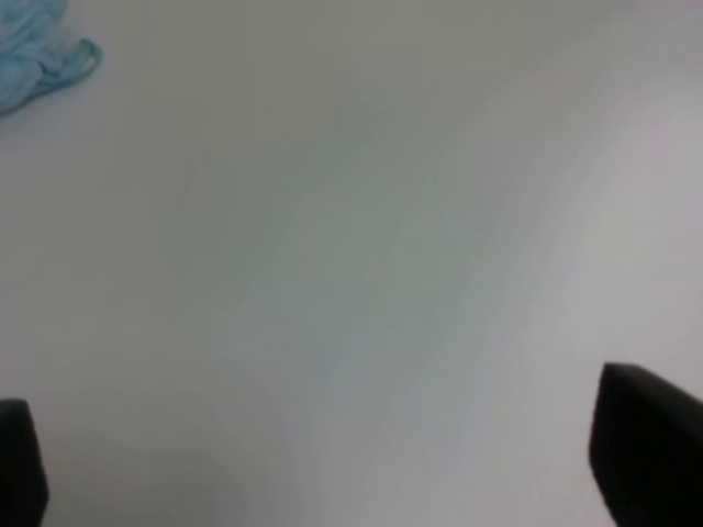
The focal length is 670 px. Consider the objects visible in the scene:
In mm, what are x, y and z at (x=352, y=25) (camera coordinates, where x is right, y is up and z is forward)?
(-5, 201, 540)

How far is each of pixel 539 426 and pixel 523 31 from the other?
1.073 ft

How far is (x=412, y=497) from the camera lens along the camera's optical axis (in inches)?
13.52

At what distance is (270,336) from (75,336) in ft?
0.37

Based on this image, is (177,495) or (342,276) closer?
(177,495)

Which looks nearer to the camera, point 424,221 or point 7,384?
point 7,384

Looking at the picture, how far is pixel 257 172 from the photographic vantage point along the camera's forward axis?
459 mm

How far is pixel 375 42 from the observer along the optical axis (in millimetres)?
531

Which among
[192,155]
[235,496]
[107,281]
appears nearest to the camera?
[235,496]

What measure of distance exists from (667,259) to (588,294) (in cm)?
5.9

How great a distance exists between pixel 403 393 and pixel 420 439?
0.03m

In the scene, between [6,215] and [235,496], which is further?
[6,215]

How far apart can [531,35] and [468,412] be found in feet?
1.05

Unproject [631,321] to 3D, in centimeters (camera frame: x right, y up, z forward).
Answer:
(16.0, -2.6, 39.9)

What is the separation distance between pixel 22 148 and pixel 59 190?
50 millimetres

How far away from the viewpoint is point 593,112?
490mm

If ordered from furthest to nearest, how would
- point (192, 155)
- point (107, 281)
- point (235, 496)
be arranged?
point (192, 155), point (107, 281), point (235, 496)

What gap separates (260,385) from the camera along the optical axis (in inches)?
14.82

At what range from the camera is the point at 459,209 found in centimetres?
44.4

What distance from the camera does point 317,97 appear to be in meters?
0.50

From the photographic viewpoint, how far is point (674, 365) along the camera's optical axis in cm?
38.4

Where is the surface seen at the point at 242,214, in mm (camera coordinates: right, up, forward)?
(-76, 41, 440)

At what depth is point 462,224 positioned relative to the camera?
1.434 feet
